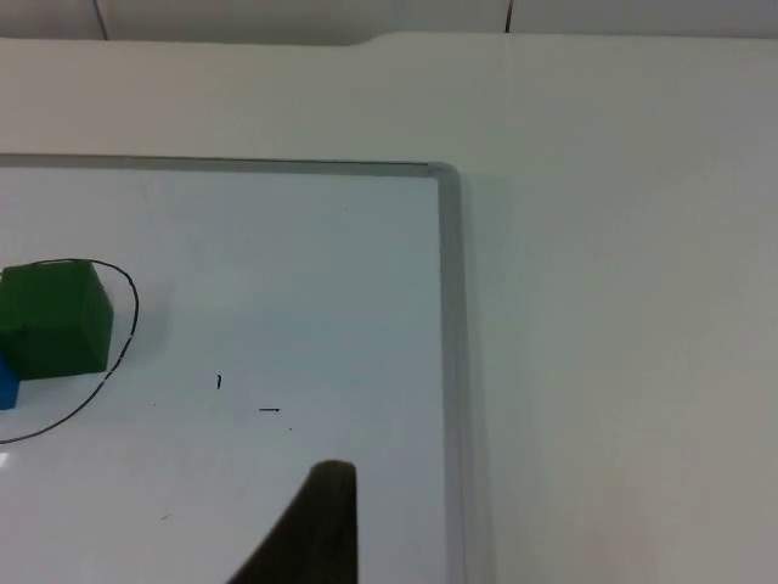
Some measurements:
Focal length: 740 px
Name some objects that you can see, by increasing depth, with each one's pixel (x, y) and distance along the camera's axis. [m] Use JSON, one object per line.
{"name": "green cube", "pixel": [56, 320], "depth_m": 0.408}
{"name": "whiteboard", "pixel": [294, 316], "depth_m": 0.478}

